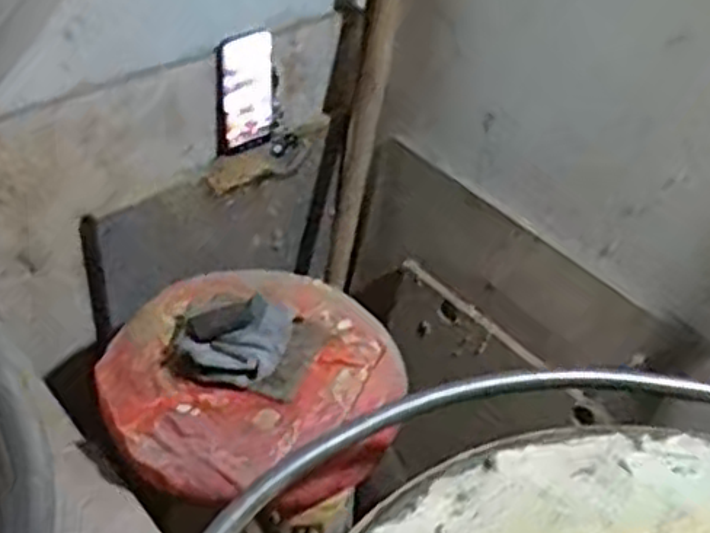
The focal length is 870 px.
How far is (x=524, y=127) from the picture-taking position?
1.148 meters

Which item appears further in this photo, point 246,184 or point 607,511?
point 246,184

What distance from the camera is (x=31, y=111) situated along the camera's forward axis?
36.84 inches

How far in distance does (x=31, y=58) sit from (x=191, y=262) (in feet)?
1.264

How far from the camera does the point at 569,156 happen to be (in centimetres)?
111.2

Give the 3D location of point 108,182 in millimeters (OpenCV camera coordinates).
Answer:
(-307, -104, 1056)

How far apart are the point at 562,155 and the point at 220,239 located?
1.530 feet

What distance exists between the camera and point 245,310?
918mm

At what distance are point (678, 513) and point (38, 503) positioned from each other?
1.594ft

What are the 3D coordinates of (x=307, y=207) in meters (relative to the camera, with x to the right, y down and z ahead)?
(-0.074, -0.090, 1.332)

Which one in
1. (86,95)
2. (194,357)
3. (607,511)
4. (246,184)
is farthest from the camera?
(246,184)

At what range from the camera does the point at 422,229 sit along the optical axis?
129.6 cm

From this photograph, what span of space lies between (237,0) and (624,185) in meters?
0.513

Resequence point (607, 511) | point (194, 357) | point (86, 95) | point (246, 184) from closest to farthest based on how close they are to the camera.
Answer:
1. point (607, 511)
2. point (194, 357)
3. point (86, 95)
4. point (246, 184)

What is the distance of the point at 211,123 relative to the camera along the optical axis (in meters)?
1.113

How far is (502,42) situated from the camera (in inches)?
44.17

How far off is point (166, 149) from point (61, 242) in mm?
177

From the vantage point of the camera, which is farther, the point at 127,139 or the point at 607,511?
the point at 127,139

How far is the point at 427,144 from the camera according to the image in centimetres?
126.1

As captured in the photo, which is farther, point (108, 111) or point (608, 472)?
point (108, 111)

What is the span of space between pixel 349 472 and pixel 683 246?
0.466 meters

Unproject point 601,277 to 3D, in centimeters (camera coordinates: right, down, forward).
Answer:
(30.8, 1.4, 112.9)

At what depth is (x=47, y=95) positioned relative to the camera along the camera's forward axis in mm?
939
